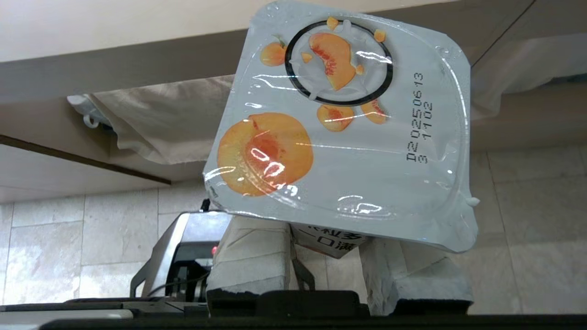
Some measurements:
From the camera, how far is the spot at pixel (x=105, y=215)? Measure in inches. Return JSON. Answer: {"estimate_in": 48.6}
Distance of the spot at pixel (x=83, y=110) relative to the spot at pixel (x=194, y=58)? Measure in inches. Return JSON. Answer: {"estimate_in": 20.4}
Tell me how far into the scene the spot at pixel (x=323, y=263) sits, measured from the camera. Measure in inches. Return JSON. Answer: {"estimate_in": 45.9}
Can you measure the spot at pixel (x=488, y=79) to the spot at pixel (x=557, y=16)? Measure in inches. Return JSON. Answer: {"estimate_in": 15.6}
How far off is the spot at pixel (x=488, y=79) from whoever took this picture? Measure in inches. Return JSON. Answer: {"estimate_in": 27.3}
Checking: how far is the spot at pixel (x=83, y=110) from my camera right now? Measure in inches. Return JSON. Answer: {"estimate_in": 27.1}
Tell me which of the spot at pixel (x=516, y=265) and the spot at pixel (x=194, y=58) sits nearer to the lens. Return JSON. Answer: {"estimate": "spot at pixel (x=194, y=58)"}
